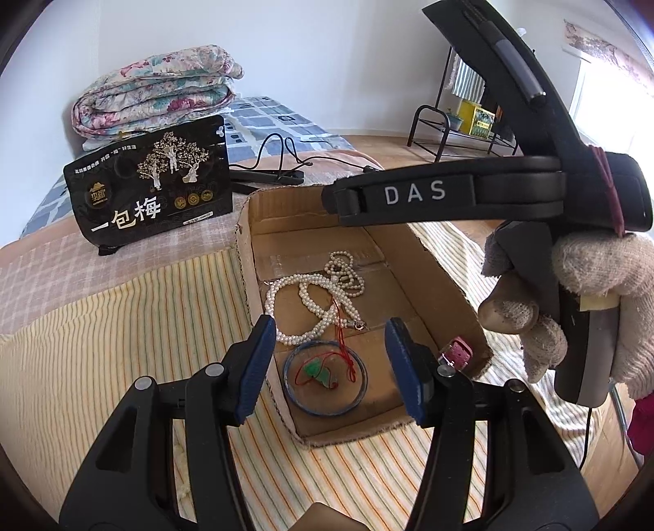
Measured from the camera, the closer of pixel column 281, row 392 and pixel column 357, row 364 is pixel column 281, row 392.
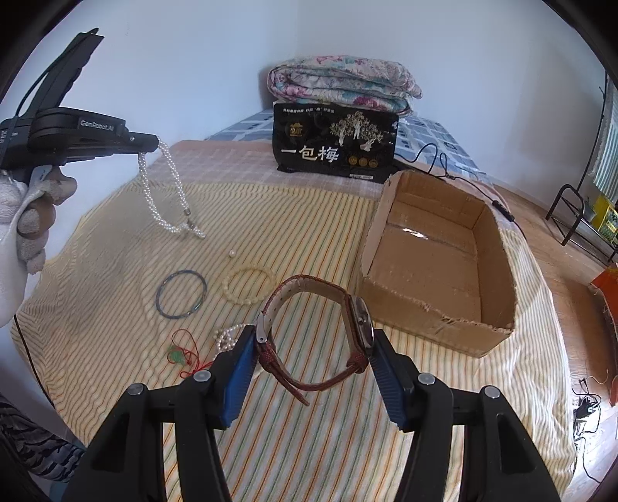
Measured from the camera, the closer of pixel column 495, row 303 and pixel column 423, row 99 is pixel column 495, row 303.
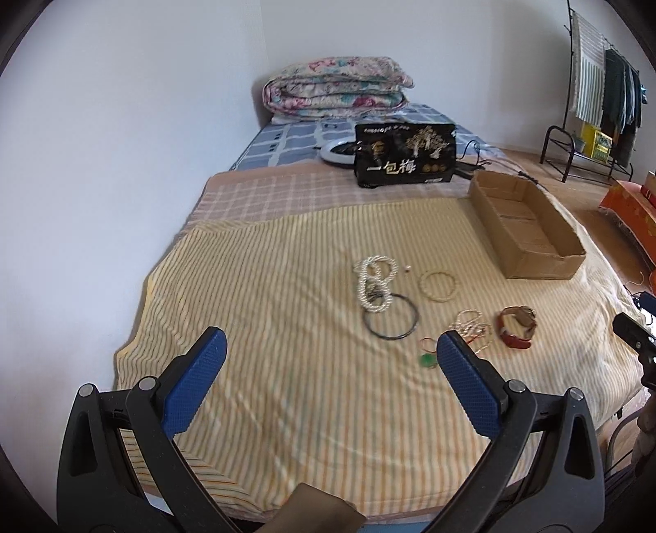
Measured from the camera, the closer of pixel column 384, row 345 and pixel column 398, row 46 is pixel column 384, row 345.
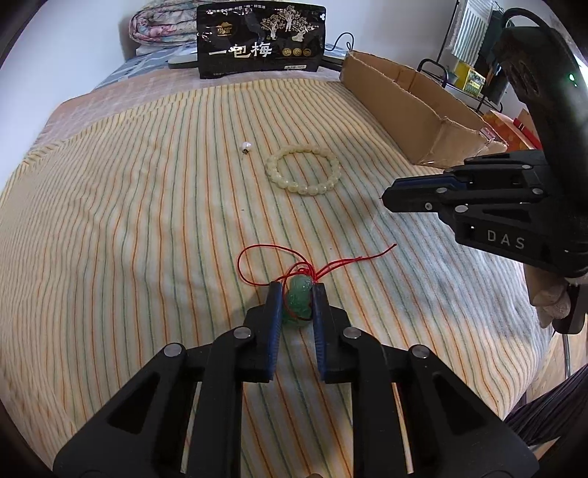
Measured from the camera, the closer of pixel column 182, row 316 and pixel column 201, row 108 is pixel column 182, row 316.
